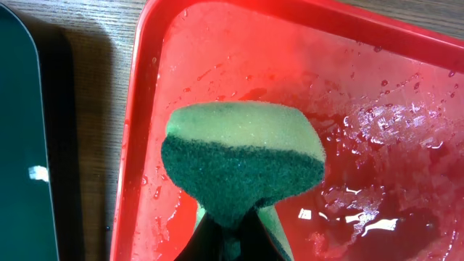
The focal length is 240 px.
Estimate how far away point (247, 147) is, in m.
0.071
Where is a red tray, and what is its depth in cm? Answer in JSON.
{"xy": [313, 55], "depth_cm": 16.1}
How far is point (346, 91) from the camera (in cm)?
17.1
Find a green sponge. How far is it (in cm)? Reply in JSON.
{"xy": [243, 155], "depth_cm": 7.1}
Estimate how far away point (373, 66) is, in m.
0.165
